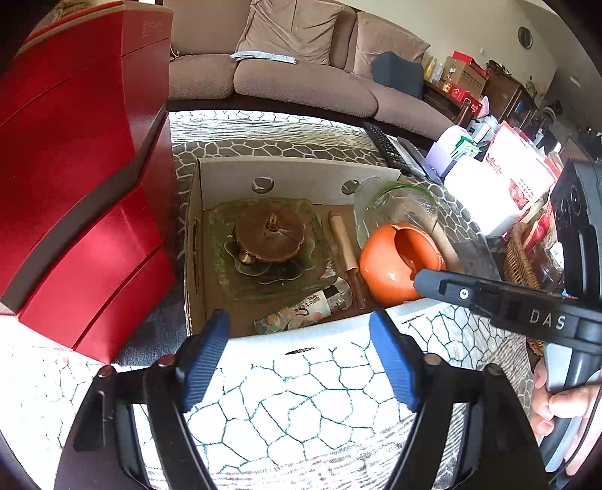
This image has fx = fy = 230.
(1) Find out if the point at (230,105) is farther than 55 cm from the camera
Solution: yes
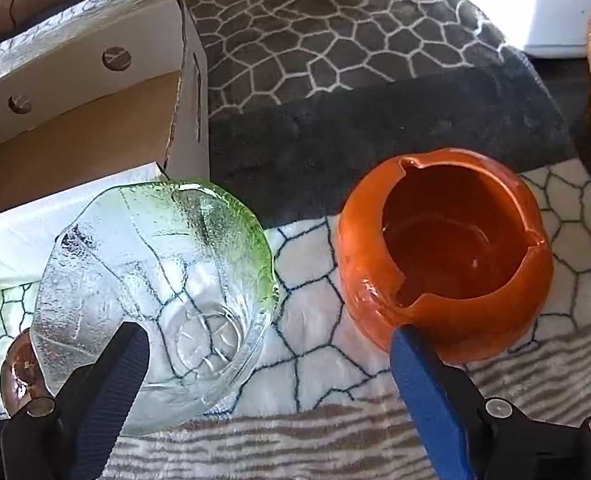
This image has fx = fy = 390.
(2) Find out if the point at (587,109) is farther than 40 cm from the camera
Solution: no
